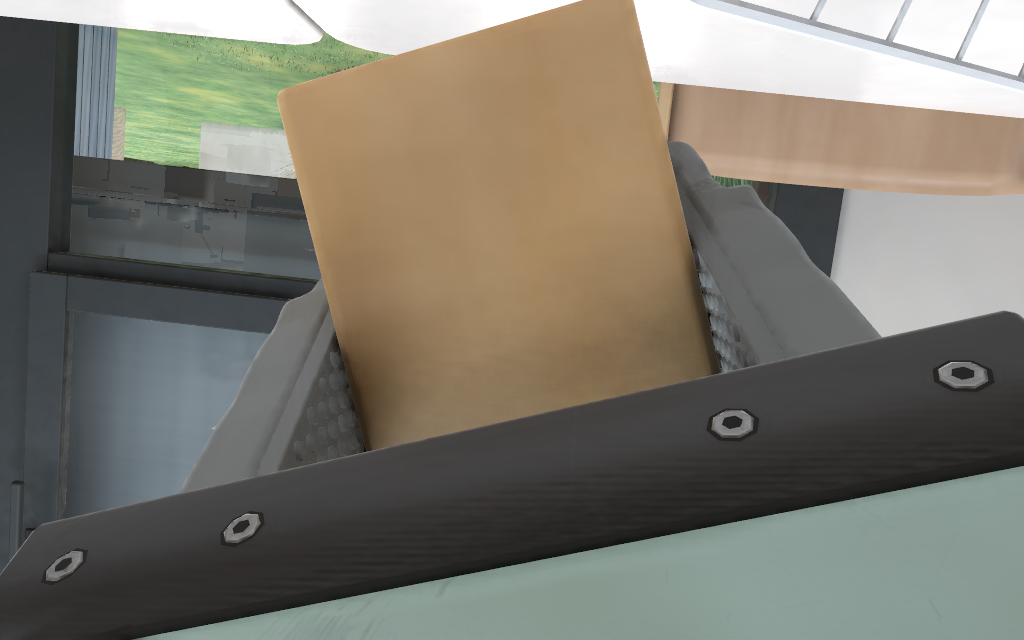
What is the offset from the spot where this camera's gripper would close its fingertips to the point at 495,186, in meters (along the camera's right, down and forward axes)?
(-0.005, 0.000, -0.058)

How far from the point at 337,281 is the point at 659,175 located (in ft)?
0.20

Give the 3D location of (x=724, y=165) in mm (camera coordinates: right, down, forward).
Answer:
(263, -191, 892)

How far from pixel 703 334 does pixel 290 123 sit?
0.08m

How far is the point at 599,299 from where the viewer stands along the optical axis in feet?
0.41

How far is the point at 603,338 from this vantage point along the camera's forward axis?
12.5 cm

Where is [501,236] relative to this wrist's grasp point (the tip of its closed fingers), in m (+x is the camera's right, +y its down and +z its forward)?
(-0.004, 0.009, -0.058)

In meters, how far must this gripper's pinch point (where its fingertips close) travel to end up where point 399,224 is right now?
0.06

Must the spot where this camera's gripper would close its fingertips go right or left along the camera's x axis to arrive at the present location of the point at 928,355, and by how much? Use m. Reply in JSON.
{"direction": "right", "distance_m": 0.037}

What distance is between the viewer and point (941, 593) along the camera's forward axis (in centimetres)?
4.8

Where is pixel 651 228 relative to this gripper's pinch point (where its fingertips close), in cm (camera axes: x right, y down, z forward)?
(2.2, 0.8, -6.1)

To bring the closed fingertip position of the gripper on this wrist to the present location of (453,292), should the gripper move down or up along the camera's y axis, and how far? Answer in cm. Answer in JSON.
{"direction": "down", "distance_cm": 1.9}

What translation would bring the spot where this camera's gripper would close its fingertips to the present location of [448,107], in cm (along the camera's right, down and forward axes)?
(-1.3, -1.3, -5.8)

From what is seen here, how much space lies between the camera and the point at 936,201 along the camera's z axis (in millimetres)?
1108

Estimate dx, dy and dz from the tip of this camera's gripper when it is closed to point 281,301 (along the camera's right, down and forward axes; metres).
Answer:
(-0.366, -0.006, 0.955)

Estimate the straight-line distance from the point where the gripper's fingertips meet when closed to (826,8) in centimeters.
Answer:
34.6

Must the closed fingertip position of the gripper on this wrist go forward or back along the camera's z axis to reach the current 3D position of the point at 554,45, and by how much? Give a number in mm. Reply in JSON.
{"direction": "back", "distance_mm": 61}

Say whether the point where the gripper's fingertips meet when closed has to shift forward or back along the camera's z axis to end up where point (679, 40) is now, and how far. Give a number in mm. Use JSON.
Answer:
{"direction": "forward", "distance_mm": 339}

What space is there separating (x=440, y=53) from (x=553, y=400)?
0.06 m

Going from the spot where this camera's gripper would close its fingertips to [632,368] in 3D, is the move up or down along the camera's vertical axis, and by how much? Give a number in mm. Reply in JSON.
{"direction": "down", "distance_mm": 32}
